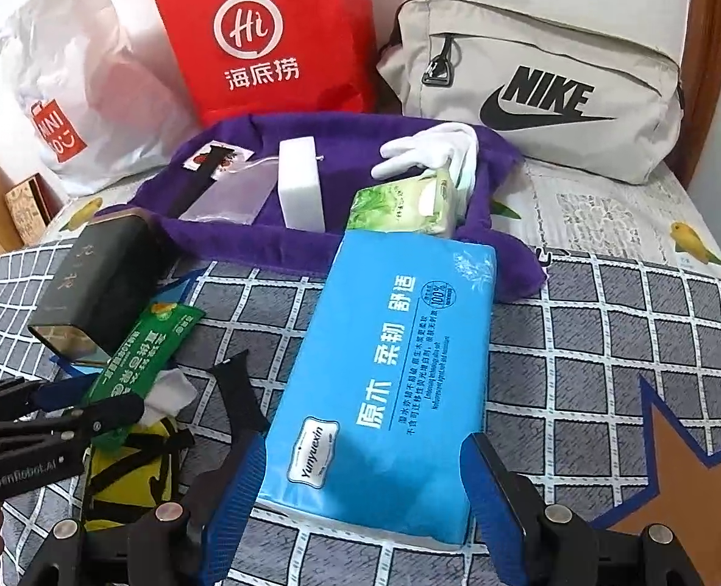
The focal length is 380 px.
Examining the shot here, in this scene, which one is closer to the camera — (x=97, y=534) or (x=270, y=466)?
(x=97, y=534)

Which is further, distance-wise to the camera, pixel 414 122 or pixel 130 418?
pixel 414 122

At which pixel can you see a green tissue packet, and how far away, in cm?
[403,208], 24.7 cm

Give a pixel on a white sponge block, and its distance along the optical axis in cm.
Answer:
(301, 183), 26.2 cm

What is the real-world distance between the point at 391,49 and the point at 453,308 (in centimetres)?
37.4

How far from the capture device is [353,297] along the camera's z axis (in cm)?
18.3

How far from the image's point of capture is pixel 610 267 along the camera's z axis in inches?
9.24

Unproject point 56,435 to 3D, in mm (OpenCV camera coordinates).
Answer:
(-140, 59, 120)

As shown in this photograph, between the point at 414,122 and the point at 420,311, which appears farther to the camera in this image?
the point at 414,122

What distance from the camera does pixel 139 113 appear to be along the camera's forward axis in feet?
1.267

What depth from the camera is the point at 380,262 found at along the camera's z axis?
0.638 ft

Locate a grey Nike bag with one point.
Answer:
(537,80)

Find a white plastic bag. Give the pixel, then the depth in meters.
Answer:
(86, 86), 0.308 meters

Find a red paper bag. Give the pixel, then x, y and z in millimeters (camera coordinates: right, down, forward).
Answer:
(269, 31), at (-98, -294, 334)

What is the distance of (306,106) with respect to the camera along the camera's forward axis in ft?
1.329

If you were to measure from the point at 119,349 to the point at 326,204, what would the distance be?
0.206 metres

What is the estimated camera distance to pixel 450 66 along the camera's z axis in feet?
1.083

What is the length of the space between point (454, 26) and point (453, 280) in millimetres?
308

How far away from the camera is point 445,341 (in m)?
0.159

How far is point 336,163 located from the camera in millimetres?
368

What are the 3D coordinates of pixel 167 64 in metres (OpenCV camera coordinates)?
(-0.298, -0.372, 0.455)

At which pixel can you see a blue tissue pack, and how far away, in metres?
(391, 378), 0.150 metres

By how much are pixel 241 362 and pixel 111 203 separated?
0.365 metres
